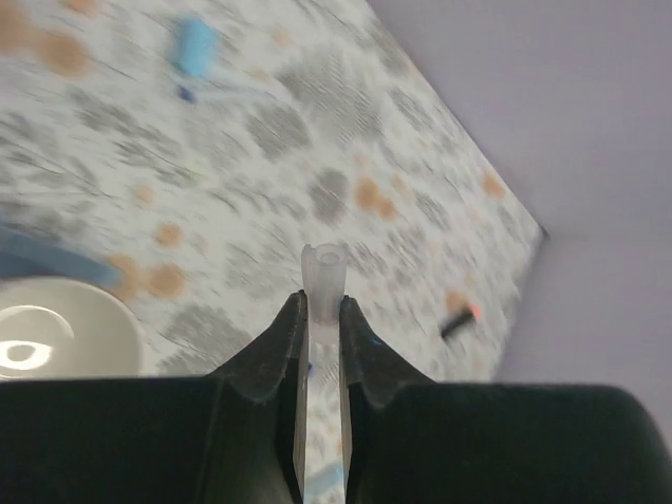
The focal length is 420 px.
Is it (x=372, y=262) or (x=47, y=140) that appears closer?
(x=47, y=140)

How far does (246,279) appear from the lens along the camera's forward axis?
39.6 cm

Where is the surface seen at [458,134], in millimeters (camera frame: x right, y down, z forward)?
(180, -173, 616)

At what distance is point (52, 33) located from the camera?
0.269 metres

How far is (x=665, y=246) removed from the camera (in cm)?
75.4

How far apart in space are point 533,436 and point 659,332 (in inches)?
34.52

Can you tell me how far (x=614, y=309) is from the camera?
0.768 m

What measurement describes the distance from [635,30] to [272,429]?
0.488 metres

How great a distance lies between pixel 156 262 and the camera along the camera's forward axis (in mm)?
335

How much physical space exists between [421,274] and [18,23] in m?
0.498

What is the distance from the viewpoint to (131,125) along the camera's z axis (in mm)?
309

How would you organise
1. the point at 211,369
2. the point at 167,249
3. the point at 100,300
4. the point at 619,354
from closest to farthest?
the point at 100,300
the point at 167,249
the point at 211,369
the point at 619,354

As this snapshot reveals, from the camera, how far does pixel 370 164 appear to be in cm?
49.4

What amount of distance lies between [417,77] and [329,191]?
211 mm

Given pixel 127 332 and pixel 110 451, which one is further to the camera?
pixel 127 332

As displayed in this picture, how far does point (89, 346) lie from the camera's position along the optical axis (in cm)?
26.1

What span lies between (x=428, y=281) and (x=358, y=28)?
346mm

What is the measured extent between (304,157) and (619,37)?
1.045 feet

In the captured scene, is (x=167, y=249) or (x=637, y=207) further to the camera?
(x=637, y=207)

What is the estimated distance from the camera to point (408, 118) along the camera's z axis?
20.93 inches

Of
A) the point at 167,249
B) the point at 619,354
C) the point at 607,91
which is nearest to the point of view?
the point at 167,249

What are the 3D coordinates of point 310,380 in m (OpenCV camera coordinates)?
(-0.030, 0.147, 0.470)

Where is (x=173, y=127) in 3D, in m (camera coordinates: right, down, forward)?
(-0.131, -0.101, 0.331)
